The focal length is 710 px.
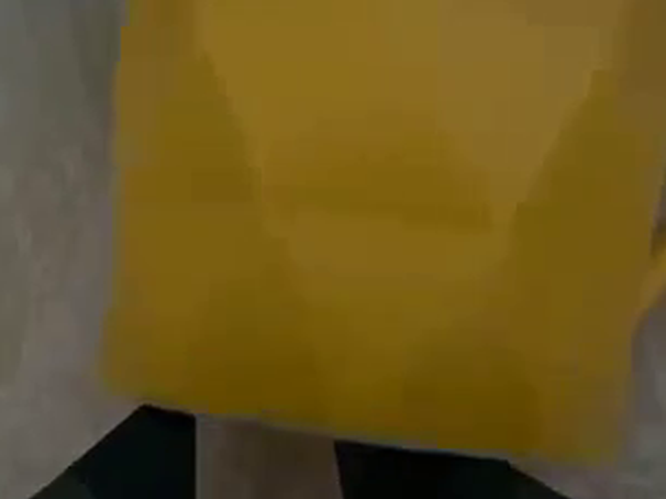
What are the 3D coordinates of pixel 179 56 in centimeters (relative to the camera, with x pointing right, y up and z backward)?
(-1.7, 2.2, -7.9)

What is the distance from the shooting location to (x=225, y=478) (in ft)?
0.484

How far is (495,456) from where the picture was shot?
0.273ft

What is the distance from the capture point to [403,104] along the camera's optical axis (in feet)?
0.259

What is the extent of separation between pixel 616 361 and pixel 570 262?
0.053 ft

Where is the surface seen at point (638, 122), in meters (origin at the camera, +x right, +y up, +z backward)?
(0.033, 0.014, -0.088)

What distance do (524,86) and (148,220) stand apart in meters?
0.044

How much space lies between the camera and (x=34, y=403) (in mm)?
155

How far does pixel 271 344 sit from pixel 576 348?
0.035 m

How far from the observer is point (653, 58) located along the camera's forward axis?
8.8 cm

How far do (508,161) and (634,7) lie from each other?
0.073 ft

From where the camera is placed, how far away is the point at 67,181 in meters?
0.187

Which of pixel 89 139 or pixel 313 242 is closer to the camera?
pixel 313 242

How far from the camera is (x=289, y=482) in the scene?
0.483 feet

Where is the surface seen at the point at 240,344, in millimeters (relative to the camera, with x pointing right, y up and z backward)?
(-11, -11, -80)

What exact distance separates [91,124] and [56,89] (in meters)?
0.018

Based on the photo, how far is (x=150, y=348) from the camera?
8.3cm

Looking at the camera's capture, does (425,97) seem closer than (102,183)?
Yes

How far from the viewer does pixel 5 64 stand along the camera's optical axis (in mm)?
207

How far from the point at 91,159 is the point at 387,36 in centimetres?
13.5

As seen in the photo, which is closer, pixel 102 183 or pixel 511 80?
pixel 511 80
